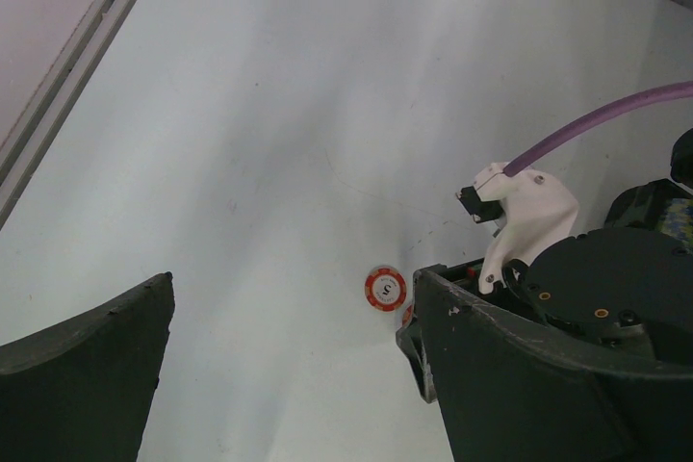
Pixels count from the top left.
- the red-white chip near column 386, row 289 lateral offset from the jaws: Right by 8.4 centimetres.
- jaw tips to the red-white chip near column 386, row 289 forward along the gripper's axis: 12.5 centimetres.
